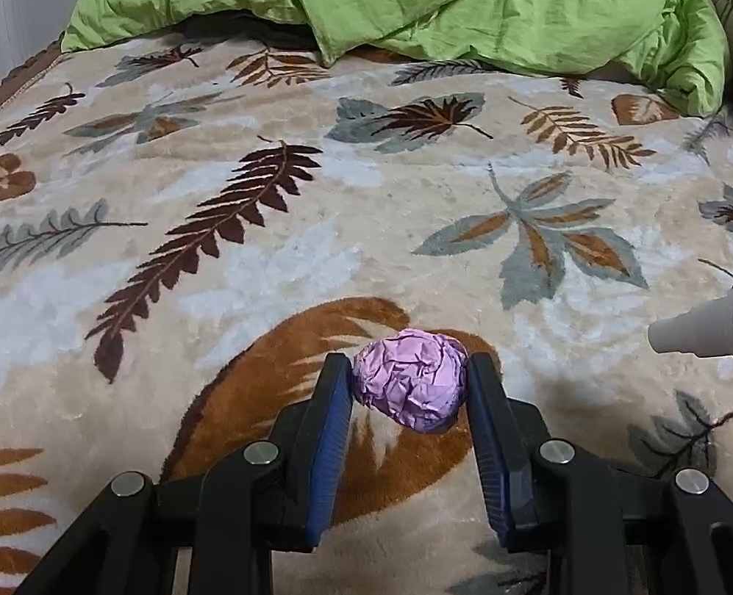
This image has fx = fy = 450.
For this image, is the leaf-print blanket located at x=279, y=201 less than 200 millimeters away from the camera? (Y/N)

N.

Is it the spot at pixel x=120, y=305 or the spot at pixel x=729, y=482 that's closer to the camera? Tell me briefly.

Going with the spot at pixel x=729, y=482.

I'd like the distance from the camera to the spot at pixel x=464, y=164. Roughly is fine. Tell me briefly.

346 millimeters from the camera.

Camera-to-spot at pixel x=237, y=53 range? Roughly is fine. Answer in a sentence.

It's roughly 485 millimeters from the lens.

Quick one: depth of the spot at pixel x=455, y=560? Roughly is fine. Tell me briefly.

Depth: 145 millimeters.

